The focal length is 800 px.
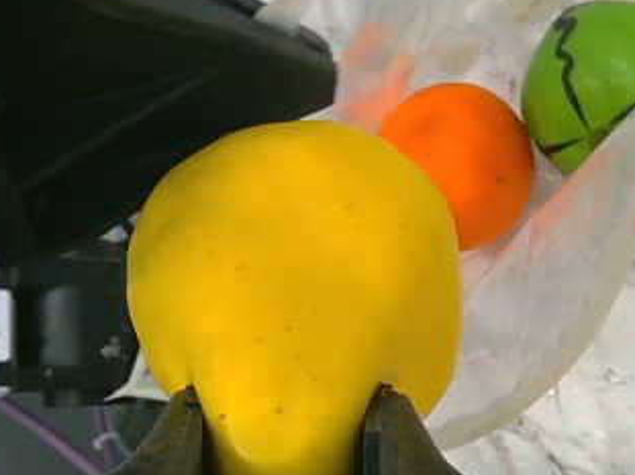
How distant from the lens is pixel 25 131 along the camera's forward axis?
0.495 ft

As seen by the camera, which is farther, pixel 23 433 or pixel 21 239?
pixel 23 433

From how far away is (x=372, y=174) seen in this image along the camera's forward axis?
151 millimetres

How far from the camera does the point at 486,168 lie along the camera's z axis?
0.33 meters

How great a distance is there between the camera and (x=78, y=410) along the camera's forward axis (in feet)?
1.90

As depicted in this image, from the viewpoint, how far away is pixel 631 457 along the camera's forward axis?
0.35 meters

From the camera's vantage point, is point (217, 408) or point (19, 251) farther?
point (19, 251)

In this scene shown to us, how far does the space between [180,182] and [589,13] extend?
0.731 feet

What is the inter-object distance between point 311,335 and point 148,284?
0.04 metres

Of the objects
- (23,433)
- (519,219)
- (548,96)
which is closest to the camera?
(548,96)

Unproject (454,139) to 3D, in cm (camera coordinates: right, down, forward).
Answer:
(5.6, -4.0, 33.2)

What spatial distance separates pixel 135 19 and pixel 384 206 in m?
0.05

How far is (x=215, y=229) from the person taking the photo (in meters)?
0.14

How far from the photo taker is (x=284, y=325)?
5.11 inches

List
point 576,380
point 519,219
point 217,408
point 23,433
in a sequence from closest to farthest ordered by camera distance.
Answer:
point 217,408
point 519,219
point 576,380
point 23,433

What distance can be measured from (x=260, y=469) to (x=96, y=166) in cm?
8.1

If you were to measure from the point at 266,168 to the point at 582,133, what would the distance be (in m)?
0.20

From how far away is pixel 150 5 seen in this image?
0.14m

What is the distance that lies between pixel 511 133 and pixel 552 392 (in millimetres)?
131

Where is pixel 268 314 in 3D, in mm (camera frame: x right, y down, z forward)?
(-8, 13, 131)

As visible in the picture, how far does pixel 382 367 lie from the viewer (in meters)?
0.14

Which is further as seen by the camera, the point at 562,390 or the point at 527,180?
the point at 562,390

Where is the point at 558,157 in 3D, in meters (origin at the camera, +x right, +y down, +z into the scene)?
(0.099, -0.032, 0.330)
